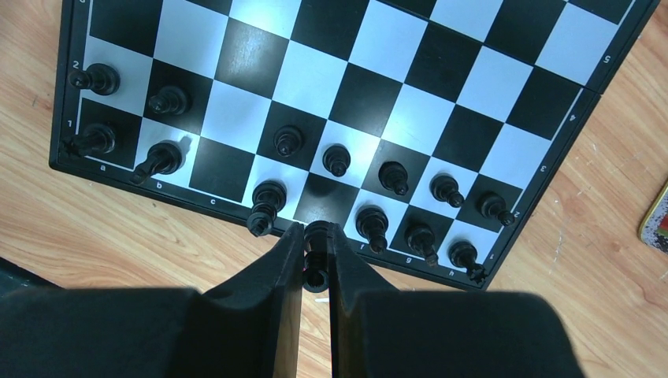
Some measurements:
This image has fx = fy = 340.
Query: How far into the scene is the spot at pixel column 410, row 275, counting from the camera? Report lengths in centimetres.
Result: About 22.3 centimetres
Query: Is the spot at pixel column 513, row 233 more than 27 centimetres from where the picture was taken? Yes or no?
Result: No
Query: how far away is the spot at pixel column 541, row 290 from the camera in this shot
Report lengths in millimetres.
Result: About 250 millimetres
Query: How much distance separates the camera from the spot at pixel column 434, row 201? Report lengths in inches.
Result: About 8.0 inches
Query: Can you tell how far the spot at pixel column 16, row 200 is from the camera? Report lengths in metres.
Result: About 0.211 metres
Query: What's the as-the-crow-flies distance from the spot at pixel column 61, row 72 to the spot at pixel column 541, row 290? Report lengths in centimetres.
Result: About 33.4 centimetres
